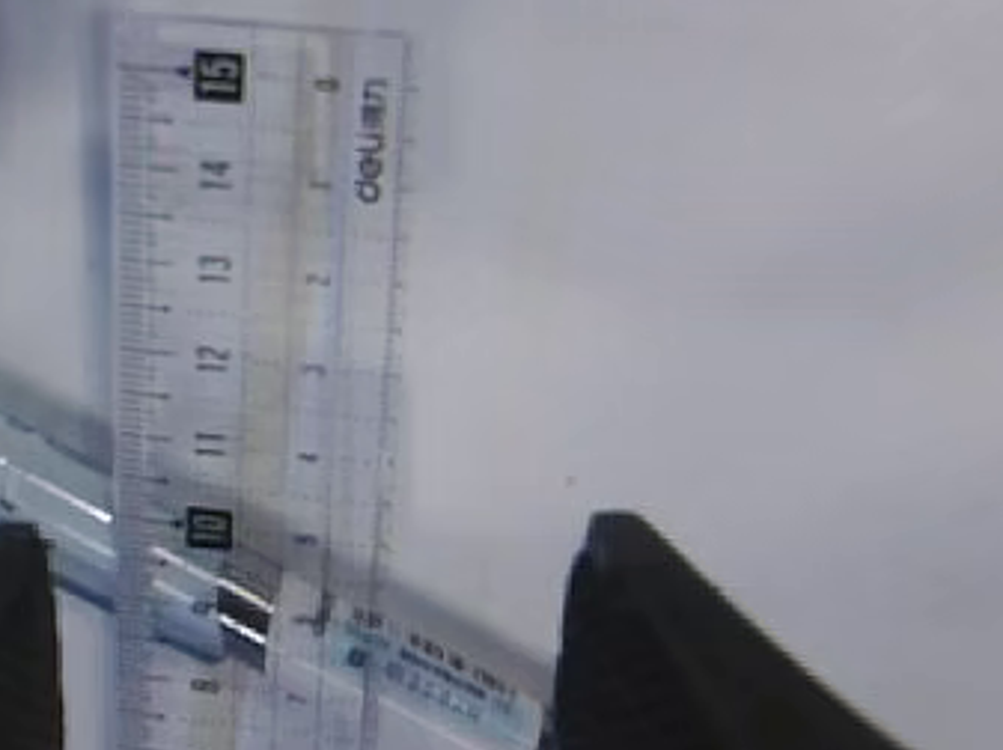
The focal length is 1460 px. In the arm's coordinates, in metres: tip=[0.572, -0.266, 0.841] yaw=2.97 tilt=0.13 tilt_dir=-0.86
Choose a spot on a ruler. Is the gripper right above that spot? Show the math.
Ruler: pixel (257, 132)
Going straight down, the gripper lands at: (327, 373)
Error right in the image ≈ -0.007 m
Error up in the image ≈ 0.027 m
Image right, in the arm's axes = (cos(yaw), sin(yaw)) = (cos(2.97), sin(2.97)) = (-0.985, 0.171)
Image up, in the arm's axes = (-sin(yaw), cos(yaw)) = (-0.171, -0.985)
Move = error right * image right + error up * image up = -0.007 * (-0.985, 0.171) + 0.027 * (-0.171, -0.985) = (0.002, -0.028) m
Goal = tip + move = (0.572, -0.266) + (0.002, -0.028) = (0.574, -0.294) m
Distance to move = sqrt(0.002^2 + (-0.028)^2) = 0.028 m
Lined up (within 0.02 m)? 0.028 >= 0.02, so no
